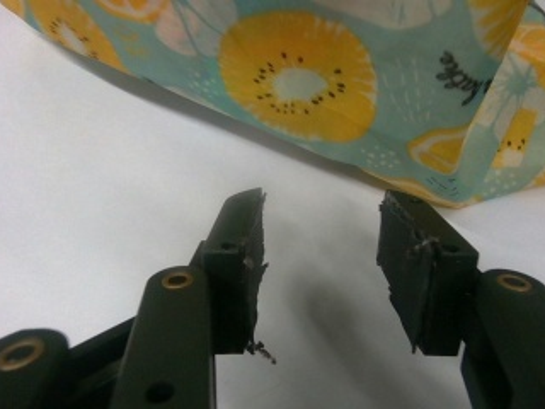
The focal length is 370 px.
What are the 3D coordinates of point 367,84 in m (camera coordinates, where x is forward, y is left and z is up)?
(0.093, -0.024, 0.031)

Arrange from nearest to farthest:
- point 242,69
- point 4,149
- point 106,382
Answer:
1. point 106,382
2. point 242,69
3. point 4,149

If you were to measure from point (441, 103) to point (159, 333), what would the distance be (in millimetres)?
77

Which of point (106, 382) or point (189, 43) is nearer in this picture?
point (106, 382)

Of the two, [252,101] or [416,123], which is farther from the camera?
[252,101]

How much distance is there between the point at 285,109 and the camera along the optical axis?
0.117m

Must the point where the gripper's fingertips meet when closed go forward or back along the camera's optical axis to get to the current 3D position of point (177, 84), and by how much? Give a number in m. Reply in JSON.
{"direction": "forward", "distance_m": 0.021}

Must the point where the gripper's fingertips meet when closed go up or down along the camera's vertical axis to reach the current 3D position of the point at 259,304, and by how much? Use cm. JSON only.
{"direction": "down", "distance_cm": 2.8}

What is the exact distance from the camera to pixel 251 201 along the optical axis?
0.093 m

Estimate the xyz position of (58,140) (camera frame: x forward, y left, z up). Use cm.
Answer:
(16.7, 9.5, 2.8)

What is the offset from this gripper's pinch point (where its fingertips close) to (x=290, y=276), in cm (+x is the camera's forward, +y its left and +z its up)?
(1.9, 0.6, -1.9)

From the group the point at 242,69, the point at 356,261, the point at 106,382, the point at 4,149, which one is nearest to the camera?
the point at 106,382

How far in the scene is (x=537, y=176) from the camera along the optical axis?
133mm

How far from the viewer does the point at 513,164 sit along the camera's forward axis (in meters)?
0.131

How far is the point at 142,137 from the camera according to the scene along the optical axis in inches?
6.52

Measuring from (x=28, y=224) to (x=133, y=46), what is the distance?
80mm

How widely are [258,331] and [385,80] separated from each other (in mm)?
85

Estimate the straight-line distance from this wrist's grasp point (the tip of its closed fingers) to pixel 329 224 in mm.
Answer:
30

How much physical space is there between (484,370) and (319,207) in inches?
3.49

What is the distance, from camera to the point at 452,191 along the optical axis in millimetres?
121

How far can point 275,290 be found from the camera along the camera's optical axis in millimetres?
129

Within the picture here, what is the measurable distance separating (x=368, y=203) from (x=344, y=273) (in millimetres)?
31

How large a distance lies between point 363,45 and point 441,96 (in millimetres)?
22

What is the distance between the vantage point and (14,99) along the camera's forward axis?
0.182 metres

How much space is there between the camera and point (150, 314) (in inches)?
2.44

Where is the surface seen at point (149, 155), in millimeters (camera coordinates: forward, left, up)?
(160, 53, 21)

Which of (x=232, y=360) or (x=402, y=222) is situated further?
(x=232, y=360)
